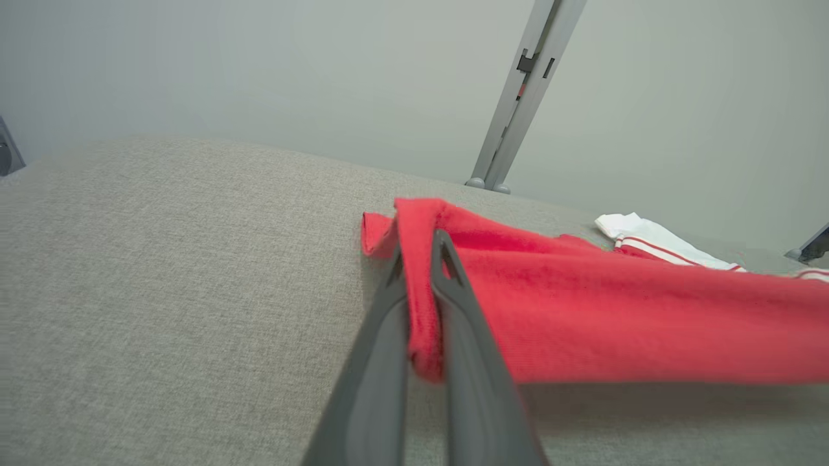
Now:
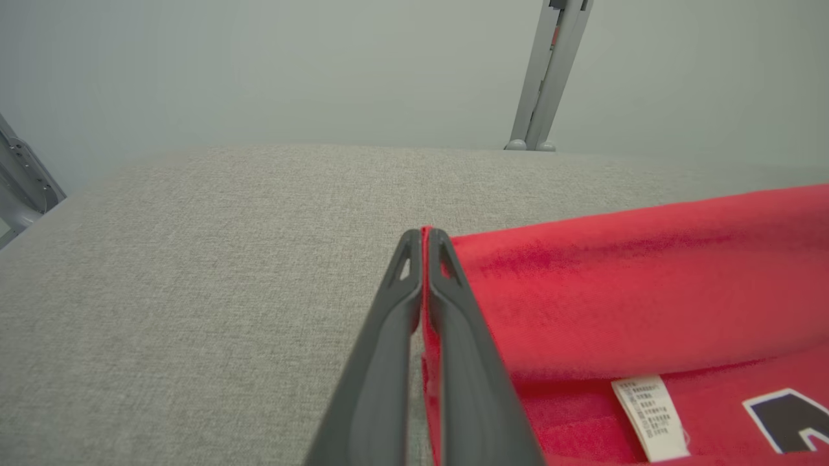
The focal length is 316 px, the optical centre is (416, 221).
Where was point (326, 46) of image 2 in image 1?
[316, 65]
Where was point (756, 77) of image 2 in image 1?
[683, 158]
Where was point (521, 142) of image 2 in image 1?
[480, 181]
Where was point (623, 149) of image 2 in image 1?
[568, 201]
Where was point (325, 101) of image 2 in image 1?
[307, 113]
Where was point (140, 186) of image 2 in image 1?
[119, 161]
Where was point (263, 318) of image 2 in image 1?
[218, 288]
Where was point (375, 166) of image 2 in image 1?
[340, 179]
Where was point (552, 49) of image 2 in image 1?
[515, 105]
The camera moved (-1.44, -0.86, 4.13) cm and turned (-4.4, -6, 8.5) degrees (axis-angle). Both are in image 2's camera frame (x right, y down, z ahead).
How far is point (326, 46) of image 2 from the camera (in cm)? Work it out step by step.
In image 1: (316, 65)
Lens distortion: small
With the camera's turn undone = (316, 65) rotated by (4.4, 6, -8.5) degrees = (324, 54)
Disparity in y = 54 - 46 = 8 px, too small to triangulate
Depth: about 50.7 cm
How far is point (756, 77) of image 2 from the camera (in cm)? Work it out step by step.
In image 1: (683, 158)
Lens distortion: too large to triangulate
Depth: about 54.9 cm
